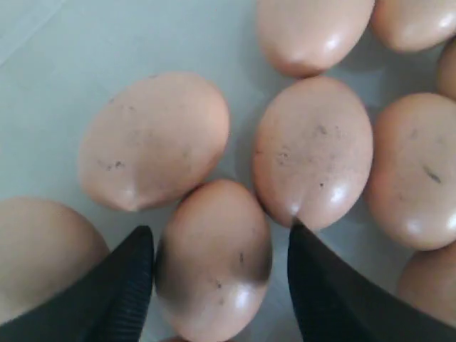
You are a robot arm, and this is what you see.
The real-world width of the brown egg seen at (155, 142) is close to 38 millimetres.
The distance between the lens and the brown egg seen at (155, 142) is 108 millimetres.
The longest visible dimension of the brown egg seen at (155, 142) is 53 millimetres.
